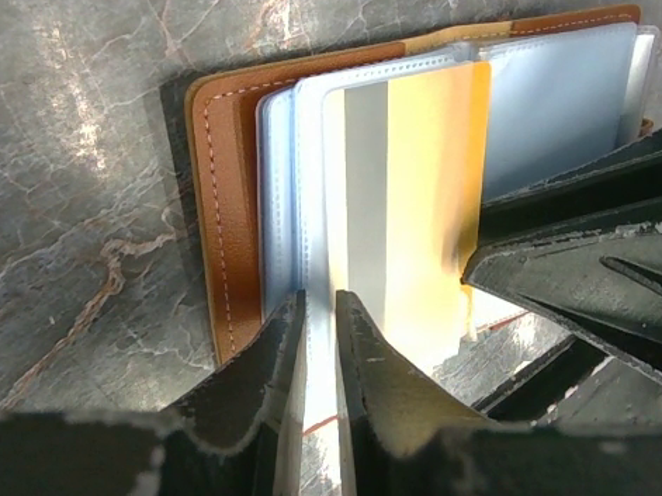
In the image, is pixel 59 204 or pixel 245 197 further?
pixel 245 197

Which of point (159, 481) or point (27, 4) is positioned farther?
point (27, 4)

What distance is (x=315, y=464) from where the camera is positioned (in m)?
0.185

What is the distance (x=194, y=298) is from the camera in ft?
0.456

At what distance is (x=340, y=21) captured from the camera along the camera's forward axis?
0.141m

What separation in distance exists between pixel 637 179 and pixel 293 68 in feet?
0.352

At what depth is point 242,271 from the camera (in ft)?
0.460

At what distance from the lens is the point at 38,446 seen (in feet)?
0.108

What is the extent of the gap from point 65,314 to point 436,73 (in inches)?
3.92

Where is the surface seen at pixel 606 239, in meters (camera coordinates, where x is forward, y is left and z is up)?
(0.156, -0.071, 0.002)

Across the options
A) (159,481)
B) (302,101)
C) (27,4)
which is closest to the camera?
(159,481)

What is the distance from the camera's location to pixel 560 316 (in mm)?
170

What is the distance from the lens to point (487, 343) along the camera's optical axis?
0.229 metres

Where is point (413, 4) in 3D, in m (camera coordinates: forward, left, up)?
(0.154, -0.021, 0.062)

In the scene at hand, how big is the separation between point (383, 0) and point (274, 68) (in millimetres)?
39

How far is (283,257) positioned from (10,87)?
0.065 meters

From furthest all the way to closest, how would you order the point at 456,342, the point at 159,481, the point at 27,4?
the point at 456,342 > the point at 27,4 > the point at 159,481

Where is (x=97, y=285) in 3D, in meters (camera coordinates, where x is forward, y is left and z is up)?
(0.123, 0.047, -0.008)

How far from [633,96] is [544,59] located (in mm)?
45

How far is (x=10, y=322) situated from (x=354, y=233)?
0.253 ft

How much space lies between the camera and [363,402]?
82 millimetres

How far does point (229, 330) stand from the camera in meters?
0.145
